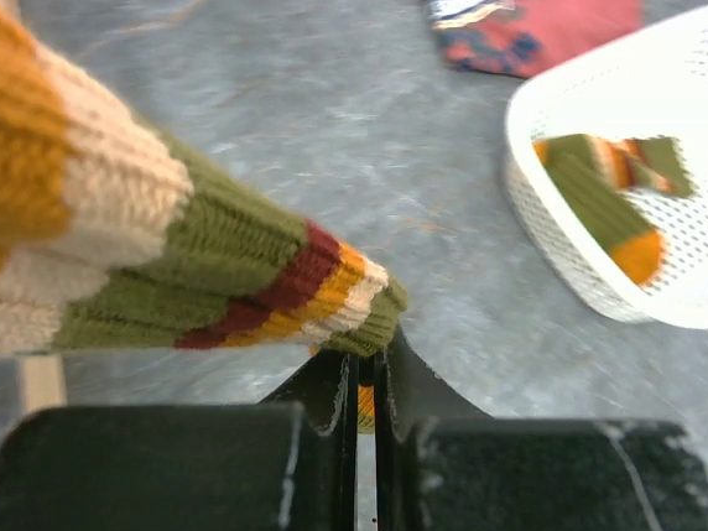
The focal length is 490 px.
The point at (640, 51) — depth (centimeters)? 44.7cm.
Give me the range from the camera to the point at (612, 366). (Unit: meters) 0.405m.
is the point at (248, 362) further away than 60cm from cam Nope.
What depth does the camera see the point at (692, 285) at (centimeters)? 42.9cm.
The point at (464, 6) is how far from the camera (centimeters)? 51.6cm.
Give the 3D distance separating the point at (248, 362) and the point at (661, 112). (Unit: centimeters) 49.9cm.
